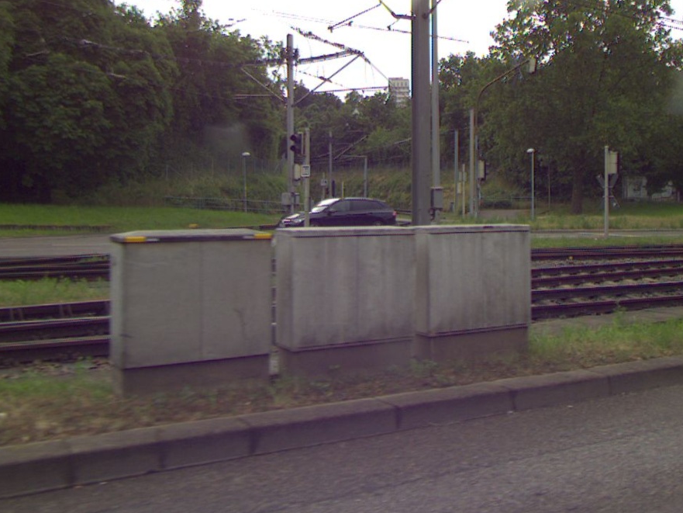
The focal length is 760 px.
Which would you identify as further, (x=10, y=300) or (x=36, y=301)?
(x=10, y=300)

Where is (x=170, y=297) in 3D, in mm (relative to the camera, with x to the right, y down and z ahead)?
(-1164, 263, 5217)

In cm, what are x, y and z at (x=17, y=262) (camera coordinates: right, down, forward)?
(-662, 11, 1568)

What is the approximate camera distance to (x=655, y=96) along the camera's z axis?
48691mm

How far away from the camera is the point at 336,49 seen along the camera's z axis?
103 feet

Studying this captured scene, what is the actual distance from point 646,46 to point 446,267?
47.3 metres

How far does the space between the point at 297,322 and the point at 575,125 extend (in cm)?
4783

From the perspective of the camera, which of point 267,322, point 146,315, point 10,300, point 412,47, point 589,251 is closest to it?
point 146,315

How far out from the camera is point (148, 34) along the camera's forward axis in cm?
3975

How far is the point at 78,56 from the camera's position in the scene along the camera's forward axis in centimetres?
3485

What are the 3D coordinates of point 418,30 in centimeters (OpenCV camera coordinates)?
(171, -486, 1678)

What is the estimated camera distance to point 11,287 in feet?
35.6

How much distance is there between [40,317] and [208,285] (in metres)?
4.01

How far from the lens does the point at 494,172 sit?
70520 mm

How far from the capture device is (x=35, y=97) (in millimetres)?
34485

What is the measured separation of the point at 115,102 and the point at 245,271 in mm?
33598

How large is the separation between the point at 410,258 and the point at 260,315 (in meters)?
1.46

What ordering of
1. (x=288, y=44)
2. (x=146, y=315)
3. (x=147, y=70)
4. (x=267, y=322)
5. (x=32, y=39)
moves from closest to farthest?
1. (x=146, y=315)
2. (x=267, y=322)
3. (x=288, y=44)
4. (x=32, y=39)
5. (x=147, y=70)

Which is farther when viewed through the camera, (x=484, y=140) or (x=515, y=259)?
(x=484, y=140)

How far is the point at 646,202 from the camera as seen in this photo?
52358 mm

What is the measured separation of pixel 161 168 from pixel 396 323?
4899 cm

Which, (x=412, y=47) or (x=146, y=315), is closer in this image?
(x=146, y=315)

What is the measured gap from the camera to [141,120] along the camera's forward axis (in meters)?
38.9
